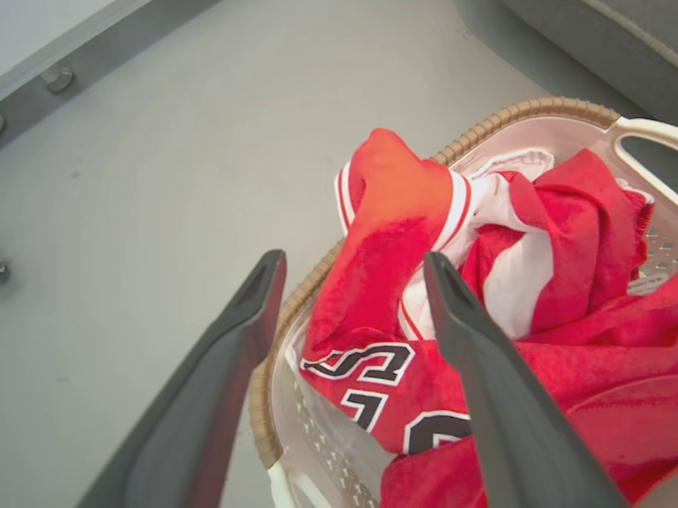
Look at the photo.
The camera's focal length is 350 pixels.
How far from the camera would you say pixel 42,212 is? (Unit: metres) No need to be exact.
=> 0.33 m
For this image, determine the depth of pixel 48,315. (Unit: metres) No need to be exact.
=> 0.30 m
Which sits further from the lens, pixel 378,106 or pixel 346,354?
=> pixel 378,106
